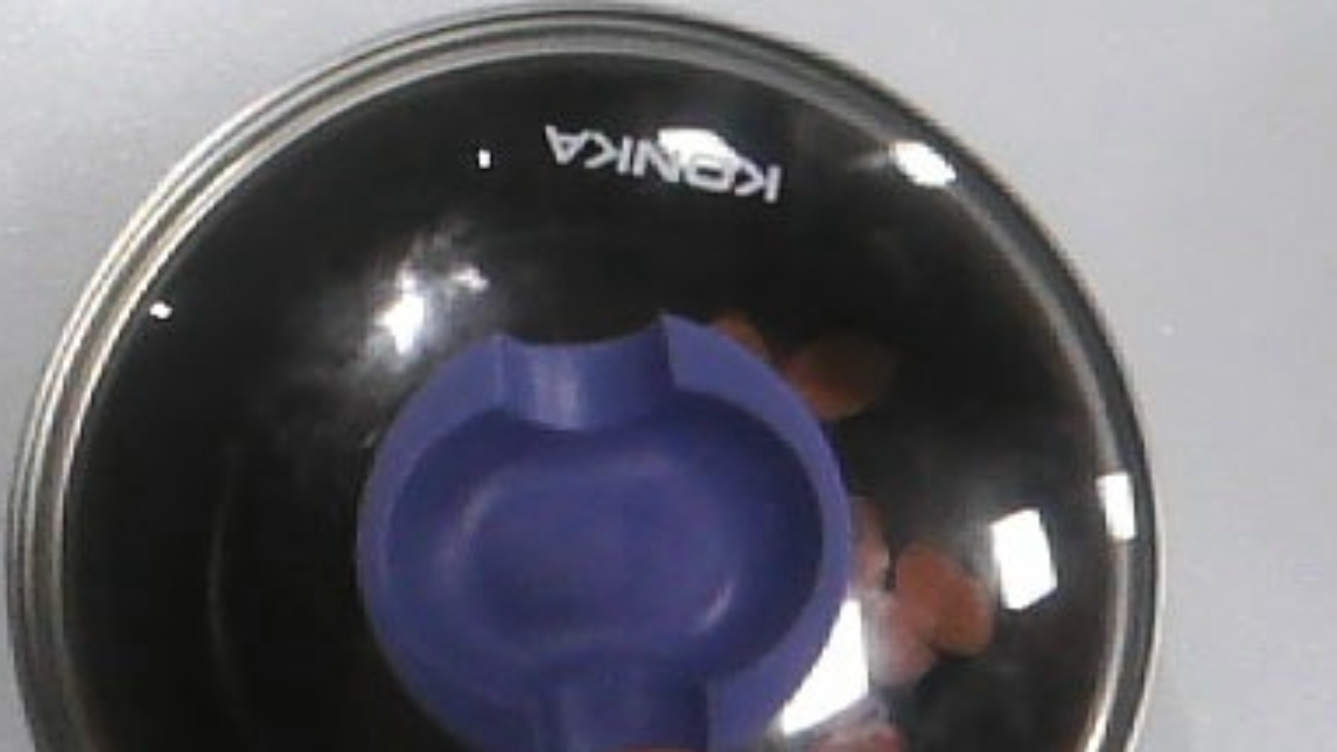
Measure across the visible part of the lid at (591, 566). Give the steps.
True span ≈ 17.1 cm
Opposite edges: (15, 566), (1153, 566)
Span in the image = 1153 − 15 = 1138 px
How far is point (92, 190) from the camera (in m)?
0.353
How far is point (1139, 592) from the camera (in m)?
0.259
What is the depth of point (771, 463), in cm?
21.1
